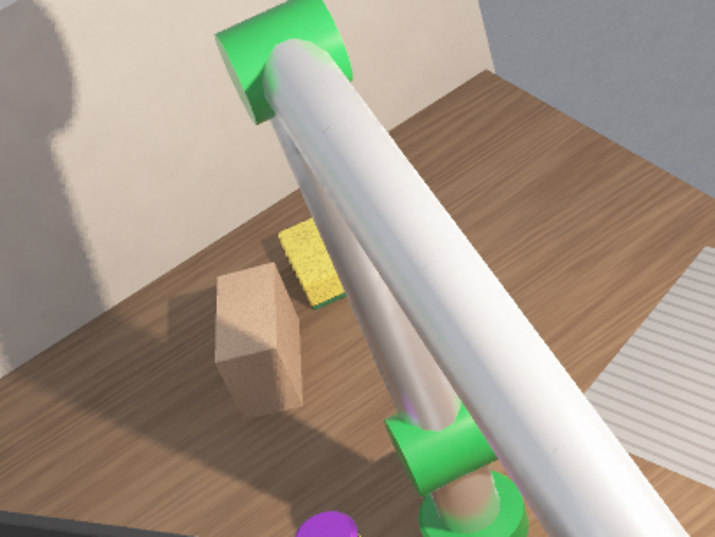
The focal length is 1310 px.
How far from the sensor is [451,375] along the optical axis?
0.688 meters

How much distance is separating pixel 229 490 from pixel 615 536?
73.0 cm

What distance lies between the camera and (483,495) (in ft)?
3.534

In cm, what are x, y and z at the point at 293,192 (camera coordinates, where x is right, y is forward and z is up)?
(-7.7, 158.5, 9.1)

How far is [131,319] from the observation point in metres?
1.493

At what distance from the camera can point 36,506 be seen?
1315 mm

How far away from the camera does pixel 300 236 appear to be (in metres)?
1.453

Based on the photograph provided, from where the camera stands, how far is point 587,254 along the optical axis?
1364 mm

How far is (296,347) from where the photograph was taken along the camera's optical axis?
4.459 feet

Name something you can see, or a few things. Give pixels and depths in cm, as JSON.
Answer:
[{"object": "box", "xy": [257, 342], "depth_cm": 127.1}]

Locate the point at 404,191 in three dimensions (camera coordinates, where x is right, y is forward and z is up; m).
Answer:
(0.027, 0.772, 0.045)

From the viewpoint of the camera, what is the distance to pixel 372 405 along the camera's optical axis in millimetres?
1289
